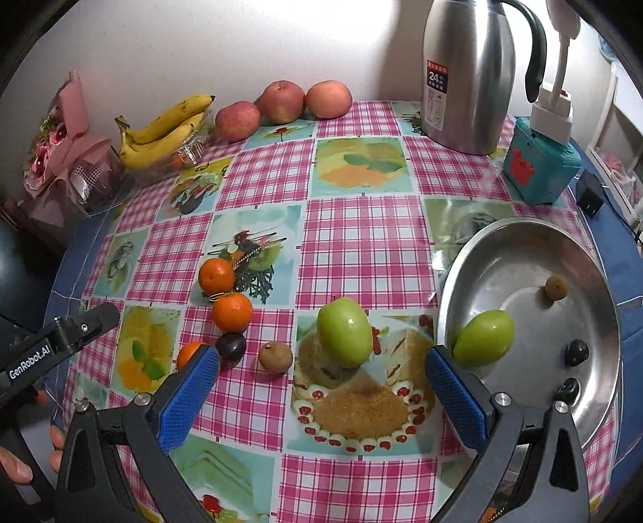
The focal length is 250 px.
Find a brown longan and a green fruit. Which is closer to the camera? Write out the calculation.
Brown longan: pixel (275, 356), depth ≈ 17.2 cm
Green fruit: pixel (484, 338), depth ≈ 13.9 cm
Compare the depths: 13.9 < 17.2
Closer: green fruit
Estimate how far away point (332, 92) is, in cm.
29.3
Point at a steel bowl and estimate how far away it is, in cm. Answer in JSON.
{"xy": [522, 250], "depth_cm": 17.9}
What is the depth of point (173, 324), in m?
0.226
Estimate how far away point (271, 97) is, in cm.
31.0
